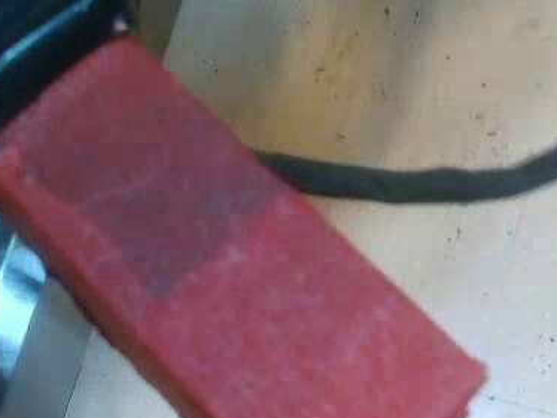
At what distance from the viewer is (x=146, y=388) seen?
0.263m

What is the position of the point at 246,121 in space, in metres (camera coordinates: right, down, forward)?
(-0.010, -0.029, 0.297)

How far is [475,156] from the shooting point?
30.1 centimetres

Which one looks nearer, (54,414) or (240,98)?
(54,414)

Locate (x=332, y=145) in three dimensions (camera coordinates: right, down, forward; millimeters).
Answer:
(18, -21, 297)

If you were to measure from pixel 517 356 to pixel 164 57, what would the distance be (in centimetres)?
14.8

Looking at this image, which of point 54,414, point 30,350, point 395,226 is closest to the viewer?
point 30,350

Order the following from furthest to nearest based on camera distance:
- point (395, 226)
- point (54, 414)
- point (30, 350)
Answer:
point (395, 226) → point (54, 414) → point (30, 350)

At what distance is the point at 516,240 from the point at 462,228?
0.018 metres

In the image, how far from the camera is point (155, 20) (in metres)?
0.272

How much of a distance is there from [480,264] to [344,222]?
45 millimetres

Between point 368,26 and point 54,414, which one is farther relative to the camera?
point 368,26

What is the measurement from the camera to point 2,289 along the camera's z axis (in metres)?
0.212

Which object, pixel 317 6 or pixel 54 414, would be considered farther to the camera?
pixel 317 6

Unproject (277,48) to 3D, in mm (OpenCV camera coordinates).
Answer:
(0, -54, 307)

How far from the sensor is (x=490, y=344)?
279mm

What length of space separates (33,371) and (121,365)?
49mm

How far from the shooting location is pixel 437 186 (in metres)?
0.296

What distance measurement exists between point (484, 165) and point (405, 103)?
0.033 m

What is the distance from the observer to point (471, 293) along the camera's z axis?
0.933ft

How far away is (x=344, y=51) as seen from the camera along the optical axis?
310 mm

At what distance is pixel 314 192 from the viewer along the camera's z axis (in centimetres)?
29.1

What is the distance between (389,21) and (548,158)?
0.071 m
